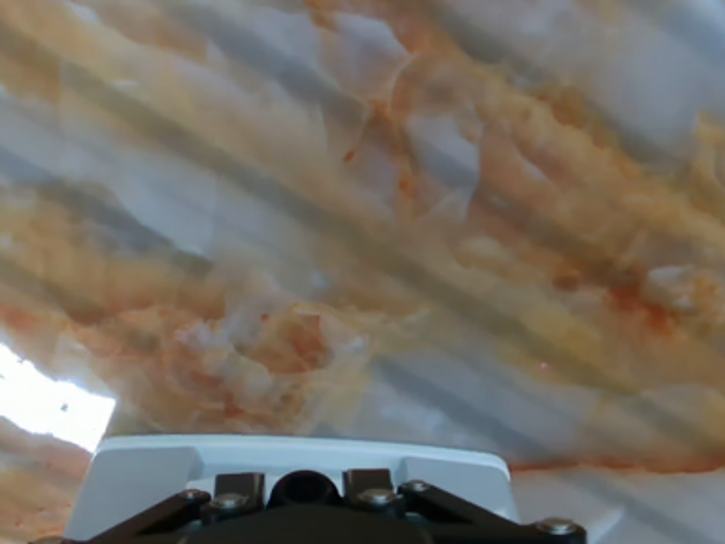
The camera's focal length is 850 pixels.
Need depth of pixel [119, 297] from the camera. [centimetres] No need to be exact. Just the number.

32

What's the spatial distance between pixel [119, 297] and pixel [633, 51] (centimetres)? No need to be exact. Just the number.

20

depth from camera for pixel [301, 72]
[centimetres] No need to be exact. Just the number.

28

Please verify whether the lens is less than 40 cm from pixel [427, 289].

Yes

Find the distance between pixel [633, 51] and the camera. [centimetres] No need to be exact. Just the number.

28

